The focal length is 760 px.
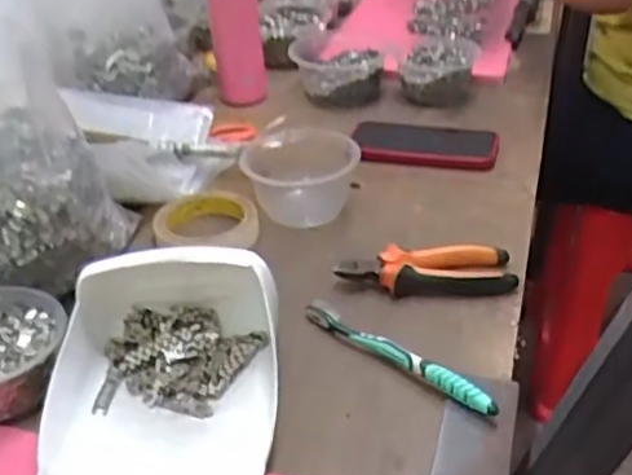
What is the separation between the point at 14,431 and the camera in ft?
1.741

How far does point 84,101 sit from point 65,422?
469 millimetres

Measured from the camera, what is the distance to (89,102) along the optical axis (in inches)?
34.79

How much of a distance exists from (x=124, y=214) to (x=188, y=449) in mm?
297

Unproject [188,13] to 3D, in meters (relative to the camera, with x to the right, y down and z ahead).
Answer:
(-0.194, -0.339, 1.179)

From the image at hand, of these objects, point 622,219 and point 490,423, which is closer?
point 490,423

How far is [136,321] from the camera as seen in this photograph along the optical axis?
23.85 inches

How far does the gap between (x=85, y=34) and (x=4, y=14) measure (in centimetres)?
9.5

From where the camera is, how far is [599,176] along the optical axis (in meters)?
1.235

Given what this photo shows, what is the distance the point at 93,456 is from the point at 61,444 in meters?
0.022

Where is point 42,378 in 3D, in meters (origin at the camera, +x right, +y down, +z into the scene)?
(-0.195, 0.101, 0.549)

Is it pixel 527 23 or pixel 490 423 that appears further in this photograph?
pixel 527 23

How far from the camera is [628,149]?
119.7 cm

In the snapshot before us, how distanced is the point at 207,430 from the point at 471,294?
0.826 feet

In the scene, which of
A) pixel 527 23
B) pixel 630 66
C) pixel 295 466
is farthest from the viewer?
pixel 527 23

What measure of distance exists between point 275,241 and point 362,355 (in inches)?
6.85

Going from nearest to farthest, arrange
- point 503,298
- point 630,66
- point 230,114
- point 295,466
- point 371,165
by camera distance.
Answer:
point 295,466 < point 503,298 < point 371,165 < point 230,114 < point 630,66

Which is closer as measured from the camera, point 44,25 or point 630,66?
point 44,25

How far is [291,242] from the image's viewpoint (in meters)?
0.723

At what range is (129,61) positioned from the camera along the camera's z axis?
916mm

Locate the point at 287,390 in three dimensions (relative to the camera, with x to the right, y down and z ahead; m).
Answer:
(-0.021, 0.112, 0.553)

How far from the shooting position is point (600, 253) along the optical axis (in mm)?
1335

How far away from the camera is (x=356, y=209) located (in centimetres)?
77.3
